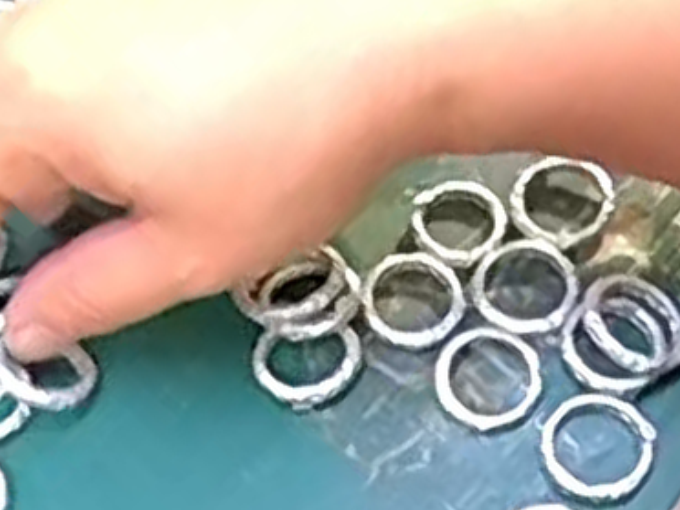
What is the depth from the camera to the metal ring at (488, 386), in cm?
29.8
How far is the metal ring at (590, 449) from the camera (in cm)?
29.0
